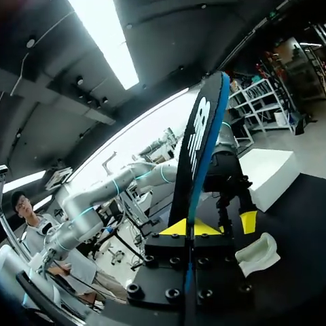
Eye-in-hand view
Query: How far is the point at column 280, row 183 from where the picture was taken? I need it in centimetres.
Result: 47.5 cm.
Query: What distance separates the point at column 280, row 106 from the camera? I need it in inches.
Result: 86.4 in.
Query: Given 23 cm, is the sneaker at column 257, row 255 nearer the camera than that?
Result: No.
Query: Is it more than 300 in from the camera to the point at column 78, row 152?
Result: No.
